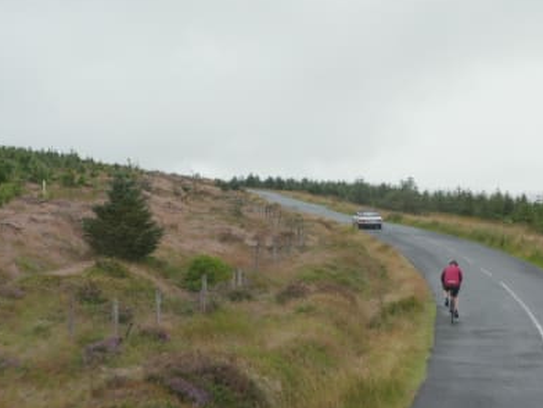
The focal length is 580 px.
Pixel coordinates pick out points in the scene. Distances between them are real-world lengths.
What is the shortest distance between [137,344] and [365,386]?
5.72m

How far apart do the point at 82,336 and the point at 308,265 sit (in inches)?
463

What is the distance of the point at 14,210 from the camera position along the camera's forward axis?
97.3ft

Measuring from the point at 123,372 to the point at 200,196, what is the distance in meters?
40.9

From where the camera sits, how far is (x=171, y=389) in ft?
32.4

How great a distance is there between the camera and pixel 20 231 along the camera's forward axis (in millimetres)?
24144

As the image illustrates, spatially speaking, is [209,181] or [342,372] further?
[209,181]

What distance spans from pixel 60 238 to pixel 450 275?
16127 millimetres

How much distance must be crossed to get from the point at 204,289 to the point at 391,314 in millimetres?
5949

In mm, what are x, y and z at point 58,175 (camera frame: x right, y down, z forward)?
(-15634, -2113, 44590)

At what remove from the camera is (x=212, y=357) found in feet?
36.8

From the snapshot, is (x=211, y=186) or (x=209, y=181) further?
(x=209, y=181)

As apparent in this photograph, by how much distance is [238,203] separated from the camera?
50.8 metres

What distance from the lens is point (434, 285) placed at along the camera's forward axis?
24765 millimetres

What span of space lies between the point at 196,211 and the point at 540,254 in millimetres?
22793

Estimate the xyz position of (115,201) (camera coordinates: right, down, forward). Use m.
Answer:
(-6.02, -0.08, 23.27)

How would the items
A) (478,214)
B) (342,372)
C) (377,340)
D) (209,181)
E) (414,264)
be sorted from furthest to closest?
(209,181), (478,214), (414,264), (377,340), (342,372)

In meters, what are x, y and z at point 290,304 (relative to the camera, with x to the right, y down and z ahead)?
(0.60, 3.02, 17.45)

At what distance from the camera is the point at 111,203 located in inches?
922

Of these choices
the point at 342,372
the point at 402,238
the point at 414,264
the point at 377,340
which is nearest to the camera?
the point at 342,372

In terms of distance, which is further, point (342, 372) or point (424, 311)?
point (424, 311)

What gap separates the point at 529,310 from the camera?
1920cm

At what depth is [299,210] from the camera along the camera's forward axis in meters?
61.9
